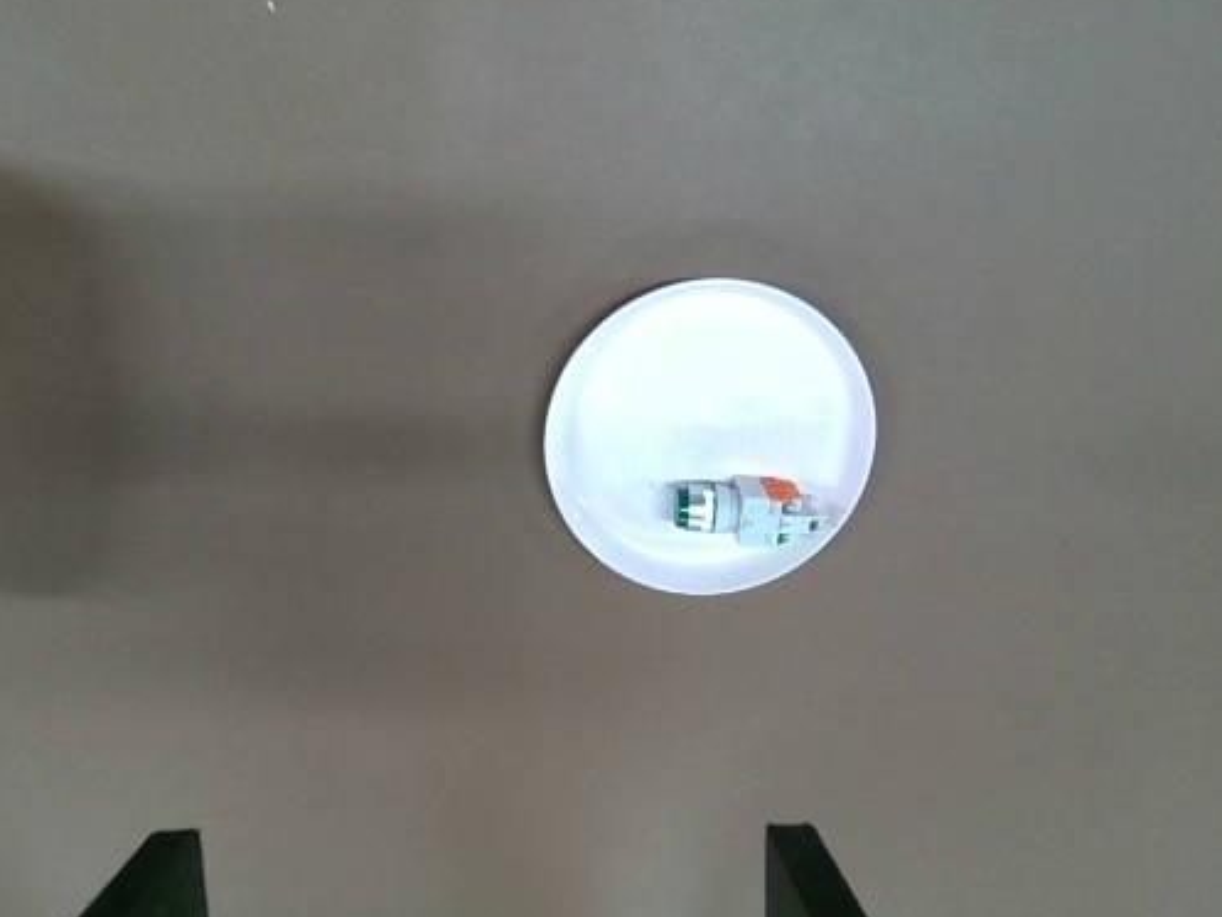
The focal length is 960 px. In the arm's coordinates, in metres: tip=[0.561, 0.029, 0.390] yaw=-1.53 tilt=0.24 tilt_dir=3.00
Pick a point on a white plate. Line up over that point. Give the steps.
White plate: at (716, 377)
Where the gripper would land: (551, 363)
Gap right in the picture ≈ 0.092 m
Gap up in the picture ≈ -0.009 m
Picture right, in the arm's axes = (cos(yaw), sin(yaw)) = (cos(-1.53), sin(-1.53)) = (0.041, -0.999)
Picture up, in the arm's axes = (-sin(yaw), cos(yaw)) = (0.999, 0.041)
Move = gap right × picture right + gap up × picture up = 0.092 × (0.041, -0.999) + (-0.009) × (0.999, 0.041) = (-0.005, -0.092) m
New position = tip + move = (0.561, 0.029) + (-0.005, -0.092) = (0.556, -0.063) m
Length of the move = √((-0.005)² + (-0.092)²) = 0.092 m
Lined up before moving (within 0.02 m)? 0.092 ≥ 0.02, so no
